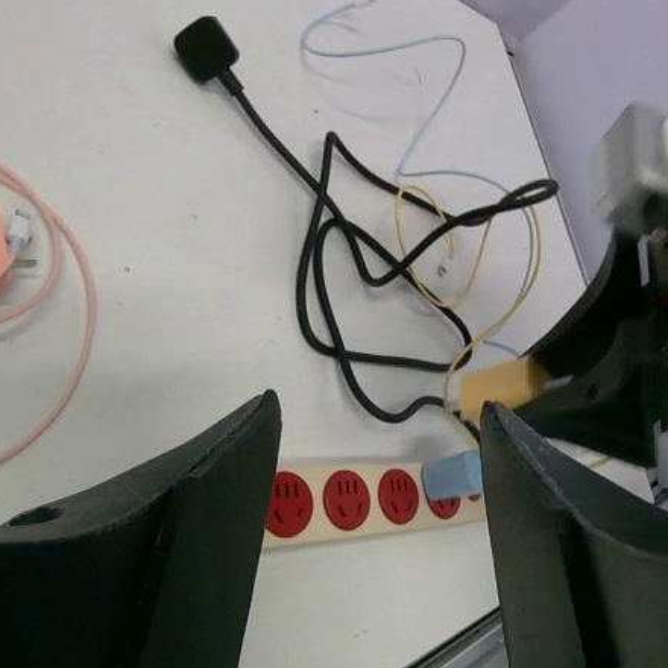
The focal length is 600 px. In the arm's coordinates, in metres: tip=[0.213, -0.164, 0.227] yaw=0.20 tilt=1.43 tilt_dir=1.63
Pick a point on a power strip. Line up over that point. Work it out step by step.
Power strip: pixel (322, 503)
Where the gripper would land: (77, 525)
Error right in the picture ~ 0.124 m
Error up in the picture ~ 0.029 m
Picture right, in the arm's axes = (cos(yaw), sin(yaw)) = (cos(0.20), sin(0.20)) = (0.980, 0.199)
Picture up, in the arm's axes = (-sin(yaw), cos(yaw)) = (-0.199, 0.980)
Move = error right * picture right + error up * picture up = 0.124 * (0.980, 0.199) + 0.029 * (-0.199, 0.980) = (0.116, 0.053) m
New position = tip + move = (0.213, -0.164) + (0.116, 0.053) = (0.329, -0.111) m
Distance to move = sqrt(0.116**2 + 0.053**2) = 0.128 m
Lined up to begin with (within 0.02 m)? 0.128 >= 0.02, so no
